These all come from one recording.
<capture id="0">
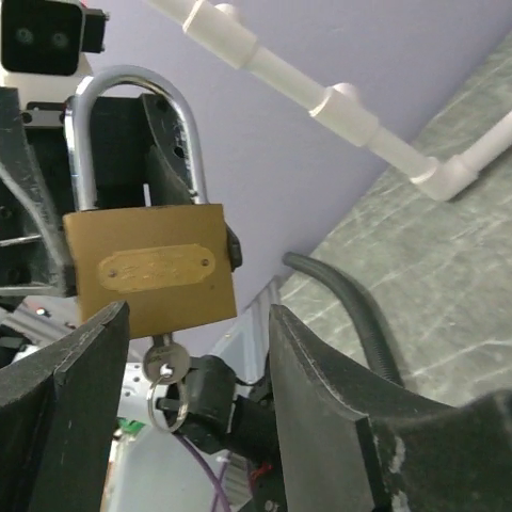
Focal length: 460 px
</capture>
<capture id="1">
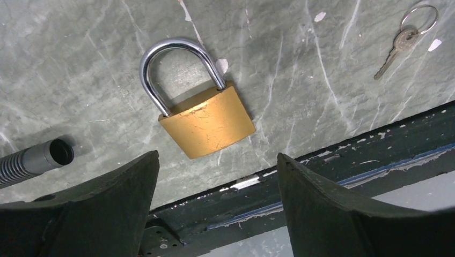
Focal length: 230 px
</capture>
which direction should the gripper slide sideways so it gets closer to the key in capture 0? left
